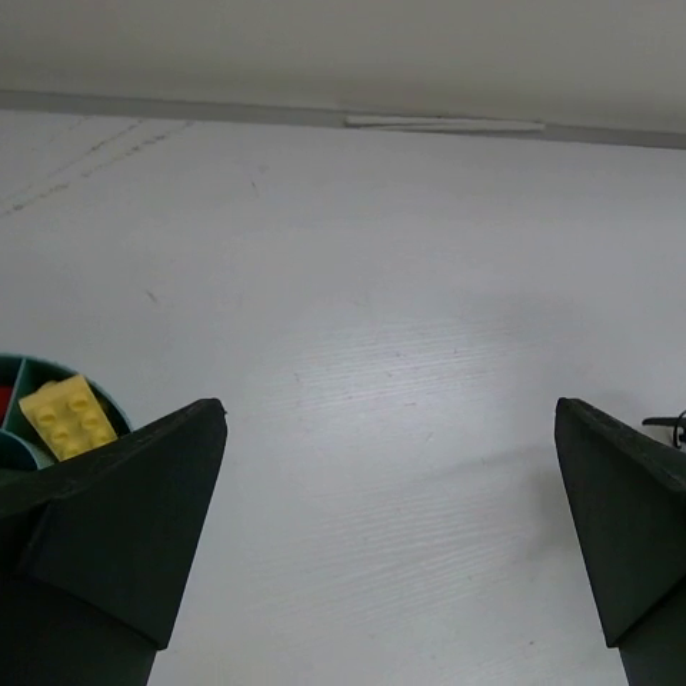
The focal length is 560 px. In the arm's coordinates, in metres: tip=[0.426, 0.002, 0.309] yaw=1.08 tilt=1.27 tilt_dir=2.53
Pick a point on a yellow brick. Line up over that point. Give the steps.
Yellow brick: at (65, 413)
Where the gripper would land: (261, 506)
Error right in the image ≈ -0.116 m
Error up in the image ≈ 0.035 m
Image right, in the arm's axes = (cos(yaw), sin(yaw)) = (cos(1.08), sin(1.08)) = (0.471, 0.882)
Image up, in the arm's axes = (-sin(yaw), cos(yaw)) = (-0.882, 0.471)
Move = error right · image right + error up · image up = -0.116 · (0.471, 0.882) + 0.035 · (-0.882, 0.471) = (-0.086, -0.086) m
Goal = tip + move = (0.426, 0.002) + (-0.086, -0.086) = (0.340, -0.084) m
Distance to move = √((-0.086)² + (-0.086)²) = 0.122 m
Lined up before the move (within 0.02 m)? 0.122 ≥ 0.02, so no
